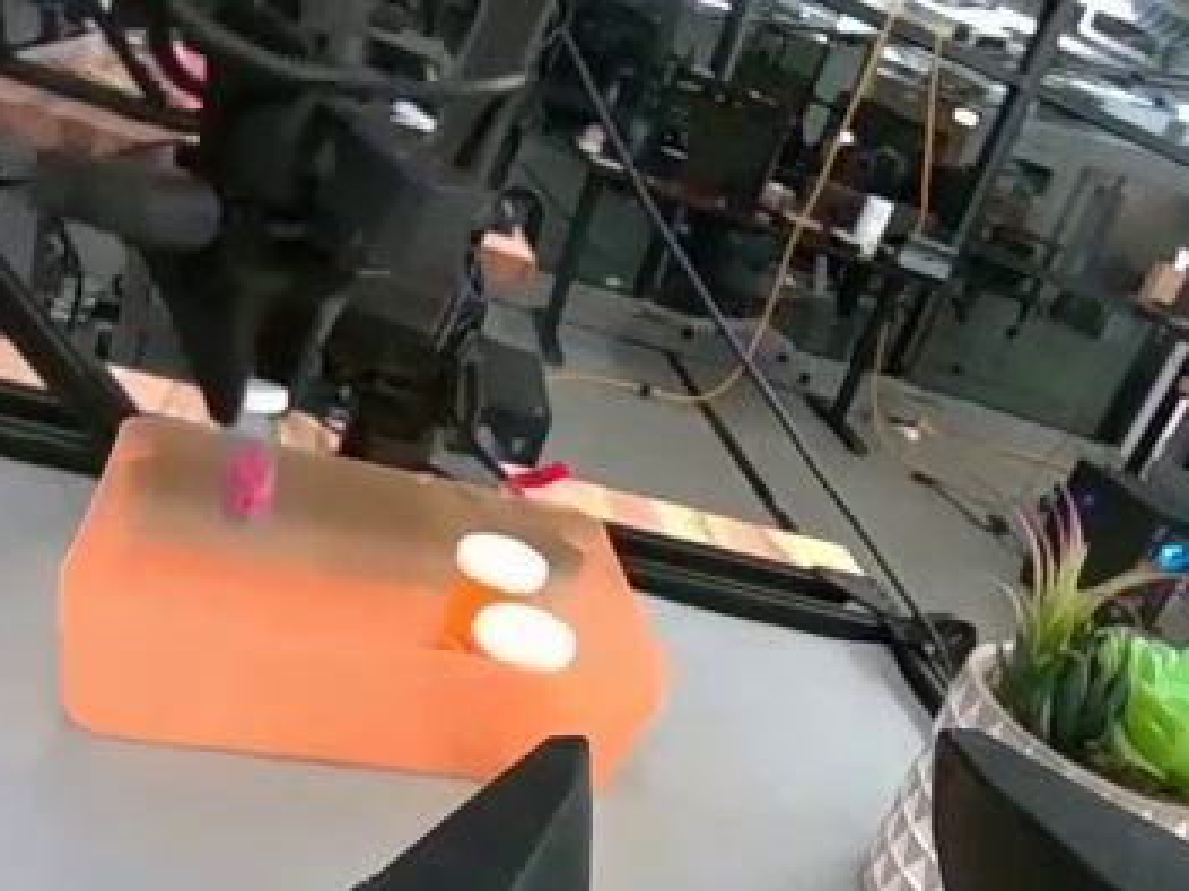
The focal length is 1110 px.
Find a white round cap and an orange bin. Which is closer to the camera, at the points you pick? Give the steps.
White round cap: at (519, 631), depth ≈ 48.6 cm
Orange bin: at (248, 628), depth ≈ 42.4 cm
Compare the depths: 42.4 < 48.6
Closer to the camera: orange bin
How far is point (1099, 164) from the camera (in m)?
4.52
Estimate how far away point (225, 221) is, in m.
0.39
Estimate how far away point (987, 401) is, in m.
5.04
